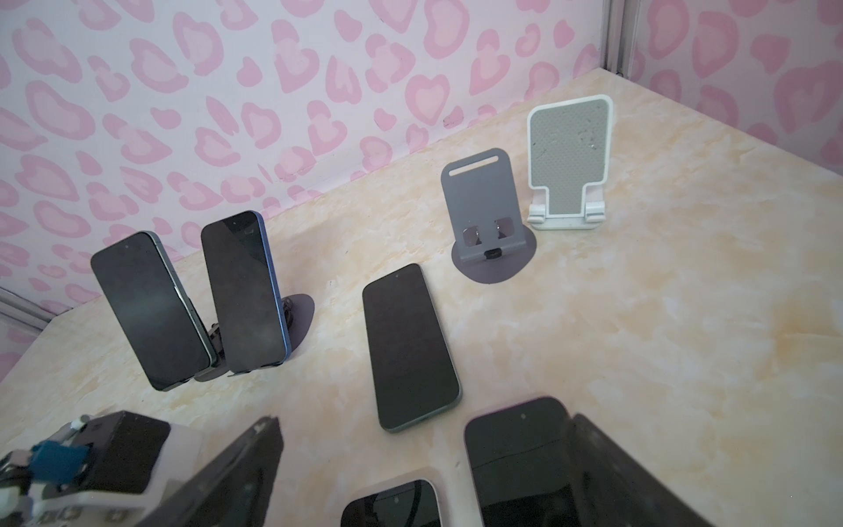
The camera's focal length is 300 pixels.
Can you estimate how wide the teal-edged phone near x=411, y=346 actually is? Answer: 2.8 inches
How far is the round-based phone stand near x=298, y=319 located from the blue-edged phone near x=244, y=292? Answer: 2.7 inches
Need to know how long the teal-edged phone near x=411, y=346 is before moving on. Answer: 5.7 inches
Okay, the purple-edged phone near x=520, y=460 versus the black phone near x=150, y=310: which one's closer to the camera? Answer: The purple-edged phone
